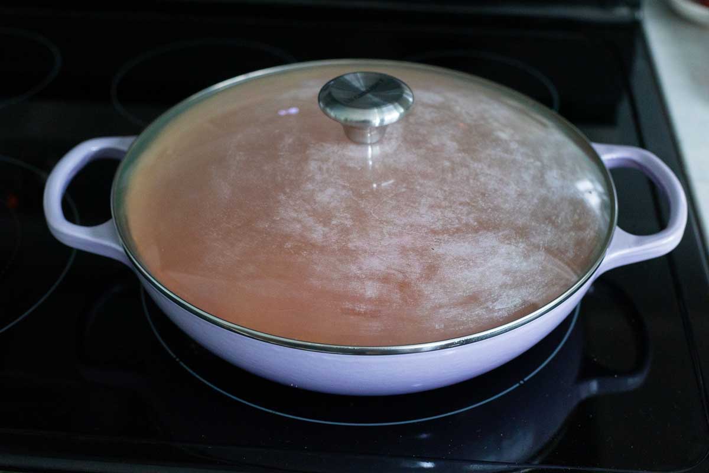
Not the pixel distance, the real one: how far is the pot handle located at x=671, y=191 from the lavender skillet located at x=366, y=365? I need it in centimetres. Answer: 24.5 centimetres.
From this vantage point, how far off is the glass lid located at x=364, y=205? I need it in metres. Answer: 0.668 metres.
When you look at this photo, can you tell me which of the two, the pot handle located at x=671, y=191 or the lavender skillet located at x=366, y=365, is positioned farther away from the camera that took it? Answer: The pot handle.
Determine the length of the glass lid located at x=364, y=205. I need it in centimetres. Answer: 30.4 centimetres.
